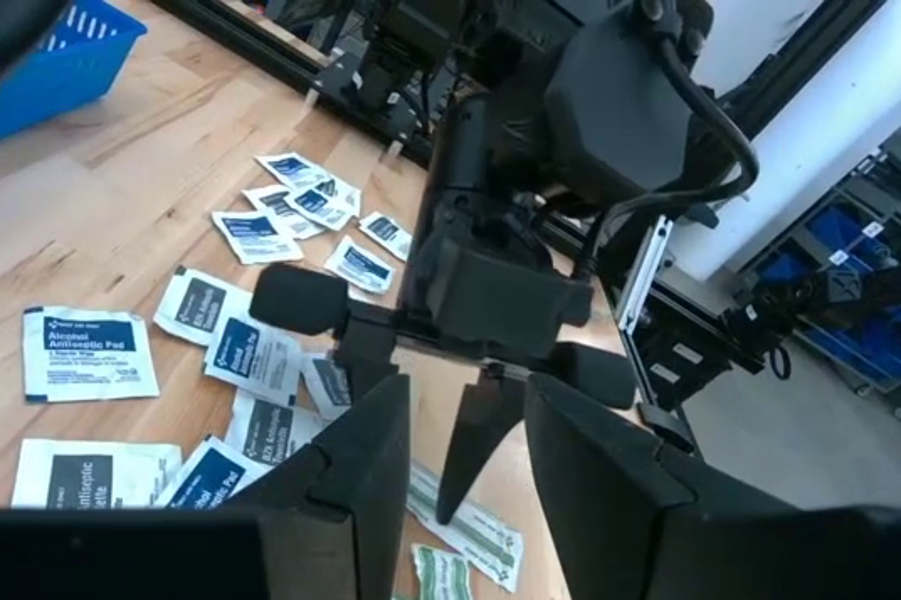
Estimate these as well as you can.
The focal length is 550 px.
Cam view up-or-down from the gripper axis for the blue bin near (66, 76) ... Up.
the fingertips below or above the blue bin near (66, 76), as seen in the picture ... Below.
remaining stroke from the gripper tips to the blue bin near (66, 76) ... 252 mm.
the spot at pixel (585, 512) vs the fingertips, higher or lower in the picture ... Lower.
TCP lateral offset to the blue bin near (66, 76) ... Left 223 mm.
